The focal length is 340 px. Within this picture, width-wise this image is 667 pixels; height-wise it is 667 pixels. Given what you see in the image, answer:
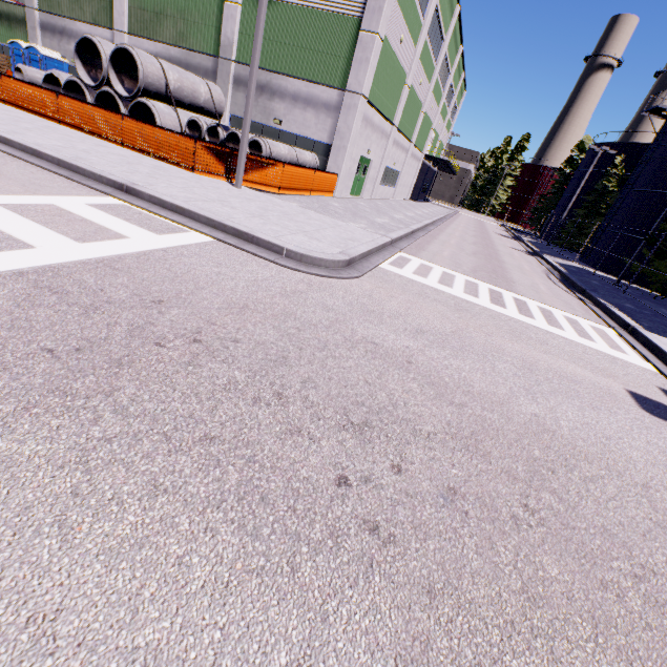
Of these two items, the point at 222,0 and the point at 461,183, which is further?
the point at 461,183

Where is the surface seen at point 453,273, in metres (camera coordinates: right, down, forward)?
(3.71, -1.85, 10.41)

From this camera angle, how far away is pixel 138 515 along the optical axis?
194 centimetres

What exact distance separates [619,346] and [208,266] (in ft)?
31.4

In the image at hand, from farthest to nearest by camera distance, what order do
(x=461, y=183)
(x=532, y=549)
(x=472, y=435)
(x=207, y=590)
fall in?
1. (x=461, y=183)
2. (x=472, y=435)
3. (x=532, y=549)
4. (x=207, y=590)

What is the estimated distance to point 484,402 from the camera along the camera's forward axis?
162 inches

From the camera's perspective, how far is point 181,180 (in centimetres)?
1009

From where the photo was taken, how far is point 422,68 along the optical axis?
25.4 metres

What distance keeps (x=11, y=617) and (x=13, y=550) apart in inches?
12.1

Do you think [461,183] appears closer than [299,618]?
No

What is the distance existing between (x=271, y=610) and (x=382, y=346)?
339 centimetres

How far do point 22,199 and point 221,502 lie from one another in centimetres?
689

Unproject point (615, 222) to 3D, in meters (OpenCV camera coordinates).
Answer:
(22.31, -8.82, 26.67)

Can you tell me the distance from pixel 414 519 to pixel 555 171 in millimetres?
66553

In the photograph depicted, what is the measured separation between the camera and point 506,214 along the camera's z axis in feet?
236

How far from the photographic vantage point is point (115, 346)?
3.16 meters

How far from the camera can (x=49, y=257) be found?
429 cm

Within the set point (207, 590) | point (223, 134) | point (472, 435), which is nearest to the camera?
point (207, 590)

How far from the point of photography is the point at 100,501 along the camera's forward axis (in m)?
1.95

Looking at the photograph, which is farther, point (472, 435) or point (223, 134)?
point (223, 134)

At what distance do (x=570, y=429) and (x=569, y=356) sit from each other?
3.01m

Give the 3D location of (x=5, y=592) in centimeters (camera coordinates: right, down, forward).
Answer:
(-147, 116, 151)

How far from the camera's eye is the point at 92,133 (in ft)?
42.6
